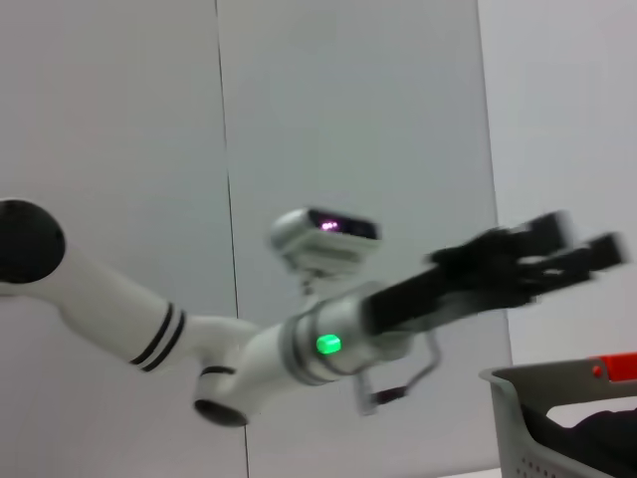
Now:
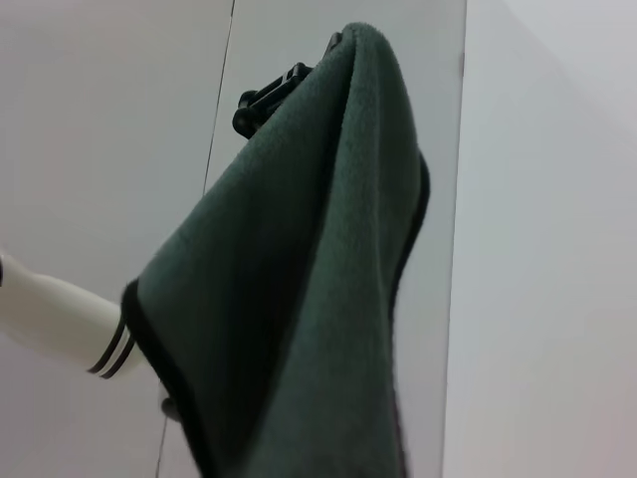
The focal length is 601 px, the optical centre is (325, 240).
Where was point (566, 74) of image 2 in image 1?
out of view
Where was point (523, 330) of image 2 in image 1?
[569, 187]
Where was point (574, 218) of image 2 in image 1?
[608, 60]
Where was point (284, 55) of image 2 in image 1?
out of view
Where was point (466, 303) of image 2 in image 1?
[508, 171]
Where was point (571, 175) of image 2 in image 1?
[599, 13]
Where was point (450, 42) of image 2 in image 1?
out of view
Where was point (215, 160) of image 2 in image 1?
[226, 82]
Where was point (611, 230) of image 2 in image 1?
out of view
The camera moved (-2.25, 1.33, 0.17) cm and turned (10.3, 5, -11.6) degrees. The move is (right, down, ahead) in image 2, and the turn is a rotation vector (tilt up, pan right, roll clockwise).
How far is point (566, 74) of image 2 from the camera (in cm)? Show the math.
In image 1: out of view, so can't triangulate
Estimated depth ≈ 85.0 cm
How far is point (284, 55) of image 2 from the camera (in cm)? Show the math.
In image 1: out of view, so can't triangulate
Estimated depth ≈ 90.3 cm
